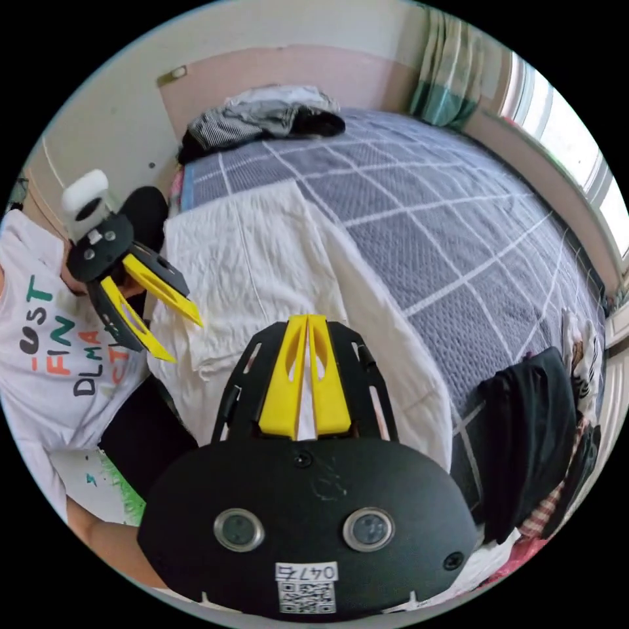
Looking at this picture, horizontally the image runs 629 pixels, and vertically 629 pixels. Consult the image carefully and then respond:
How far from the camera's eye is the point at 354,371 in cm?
7.9

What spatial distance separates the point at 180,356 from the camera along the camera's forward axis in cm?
20.1

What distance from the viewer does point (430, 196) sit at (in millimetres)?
340

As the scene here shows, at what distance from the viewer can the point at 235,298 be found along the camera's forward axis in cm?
22.2

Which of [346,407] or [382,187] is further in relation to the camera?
[382,187]

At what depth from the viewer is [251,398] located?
67 mm

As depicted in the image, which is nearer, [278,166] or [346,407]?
[346,407]

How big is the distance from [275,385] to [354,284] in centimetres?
19.6

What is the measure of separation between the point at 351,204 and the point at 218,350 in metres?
0.335

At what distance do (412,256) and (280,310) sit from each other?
0.230 meters

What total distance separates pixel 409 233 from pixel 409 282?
11.1 cm

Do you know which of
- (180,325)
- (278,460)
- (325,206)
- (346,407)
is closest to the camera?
(278,460)

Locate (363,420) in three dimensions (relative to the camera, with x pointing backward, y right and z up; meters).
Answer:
(-0.060, 0.017, -0.037)

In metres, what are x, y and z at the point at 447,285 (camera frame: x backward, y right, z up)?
(-0.254, 0.215, 0.053)

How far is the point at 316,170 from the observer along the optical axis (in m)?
0.359

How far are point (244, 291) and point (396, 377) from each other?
0.715ft

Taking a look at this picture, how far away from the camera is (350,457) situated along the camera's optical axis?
4.5cm

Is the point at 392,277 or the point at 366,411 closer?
the point at 366,411

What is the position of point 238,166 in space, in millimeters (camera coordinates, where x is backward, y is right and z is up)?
(-374, -210, 411)

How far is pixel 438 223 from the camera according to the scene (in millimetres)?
306

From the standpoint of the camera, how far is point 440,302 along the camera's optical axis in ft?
0.797

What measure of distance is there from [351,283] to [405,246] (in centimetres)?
13.7

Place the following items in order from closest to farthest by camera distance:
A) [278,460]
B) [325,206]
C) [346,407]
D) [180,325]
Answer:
[278,460] < [346,407] < [180,325] < [325,206]
